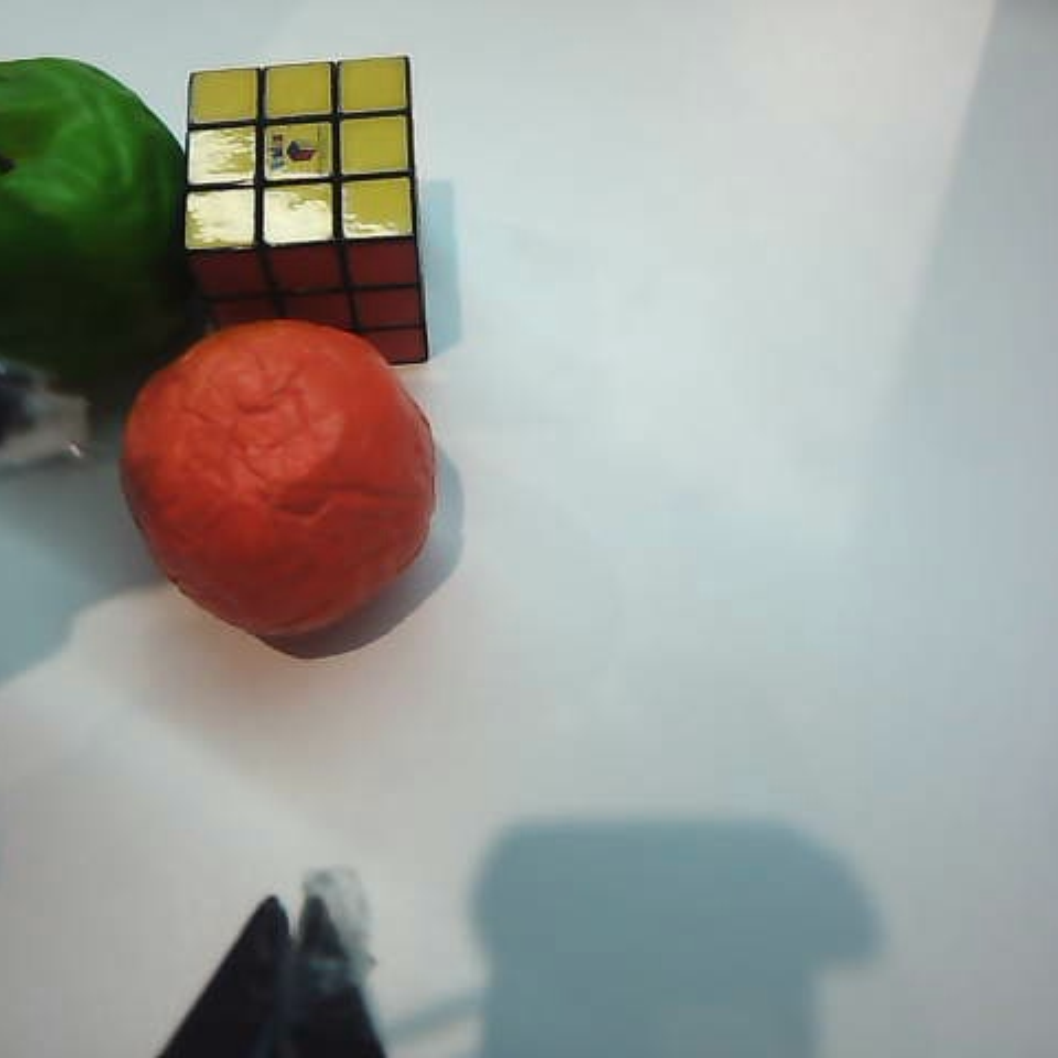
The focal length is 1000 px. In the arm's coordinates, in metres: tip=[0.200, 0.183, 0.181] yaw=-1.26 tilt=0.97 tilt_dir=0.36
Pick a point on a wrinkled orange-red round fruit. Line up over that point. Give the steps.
Wrinkled orange-red round fruit: at (278, 446)
Spot straight below the gripper: (403, 953)
Offset right in the picture ~ -0.023 m
Offset up in the picture ~ 0.093 m
Picture right, in the arm's axes = (cos(yaw), sin(yaw)) = (cos(-1.26), sin(-1.26)) = (0.306, -0.952)
Picture up, in the arm's axes = (-sin(yaw), cos(yaw)) = (0.952, 0.306)
Move = offset right * picture right + offset up * picture up = -0.023 * (0.306, -0.952) + 0.093 * (0.952, 0.306) = (0.081, 0.050) m
New position = tip + move = (0.200, 0.183) + (0.081, 0.050) = (0.281, 0.233) m
Distance to move = sqrt(0.081**2 + 0.050**2) = 0.095 m
Lined up before moving (within 0.02 m)? 0.095 >= 0.02, so no
